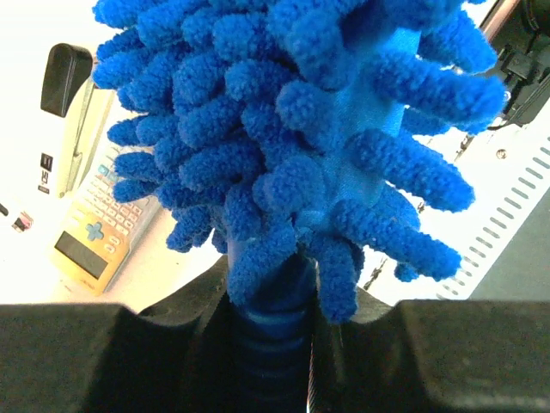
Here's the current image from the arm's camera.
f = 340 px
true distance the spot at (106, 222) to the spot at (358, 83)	34.0 cm.
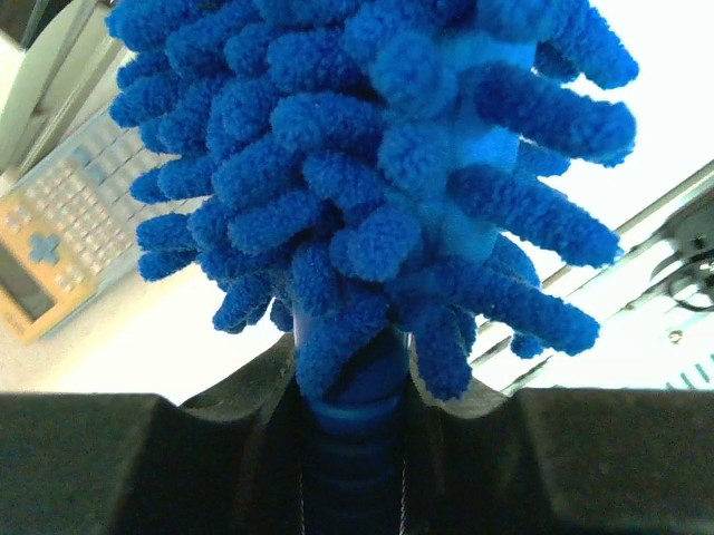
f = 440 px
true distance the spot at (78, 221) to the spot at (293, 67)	25.5 cm.
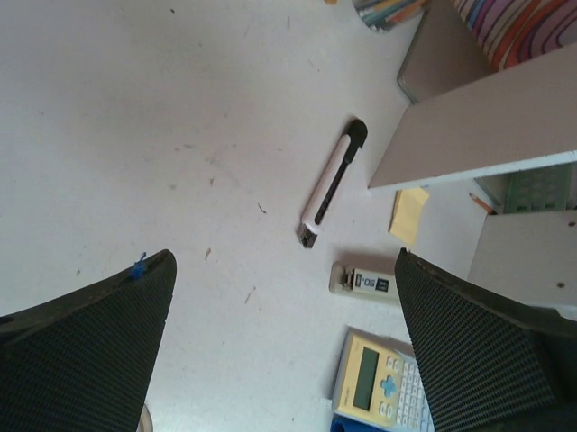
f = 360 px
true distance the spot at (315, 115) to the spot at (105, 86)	20.5 cm.
